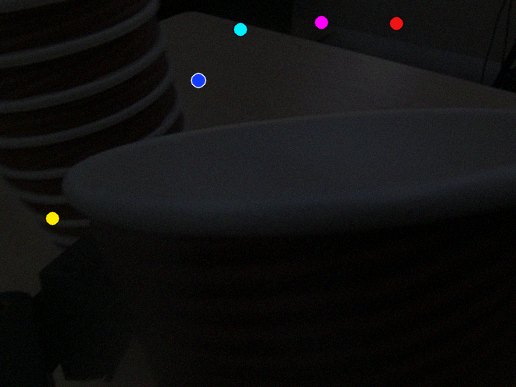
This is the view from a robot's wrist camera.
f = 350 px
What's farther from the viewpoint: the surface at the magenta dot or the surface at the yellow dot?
surface at the magenta dot
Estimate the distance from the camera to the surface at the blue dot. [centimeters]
43.8
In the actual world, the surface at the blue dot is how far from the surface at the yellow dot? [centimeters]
32.3
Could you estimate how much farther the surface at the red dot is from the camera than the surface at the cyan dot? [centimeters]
95.7
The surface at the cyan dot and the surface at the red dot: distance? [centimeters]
125.1
